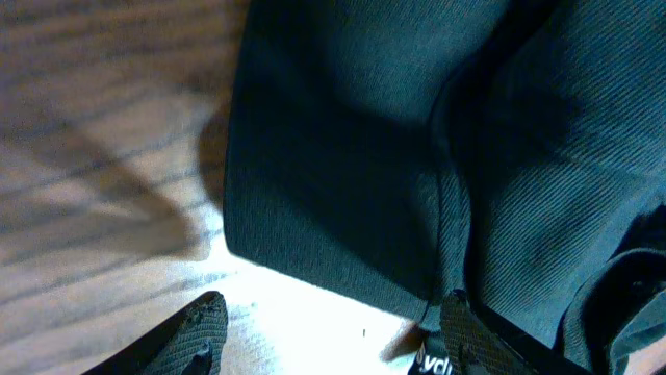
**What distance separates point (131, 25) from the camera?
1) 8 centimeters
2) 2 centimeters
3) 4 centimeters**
1) 8 centimeters

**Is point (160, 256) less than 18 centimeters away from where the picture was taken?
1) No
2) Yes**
2) Yes

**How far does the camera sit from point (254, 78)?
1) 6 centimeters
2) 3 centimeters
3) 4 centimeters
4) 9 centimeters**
4) 9 centimeters

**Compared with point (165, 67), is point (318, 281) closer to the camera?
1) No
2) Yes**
1) No

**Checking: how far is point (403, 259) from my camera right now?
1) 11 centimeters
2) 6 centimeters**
1) 11 centimeters

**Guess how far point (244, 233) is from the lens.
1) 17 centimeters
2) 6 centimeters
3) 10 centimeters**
3) 10 centimeters

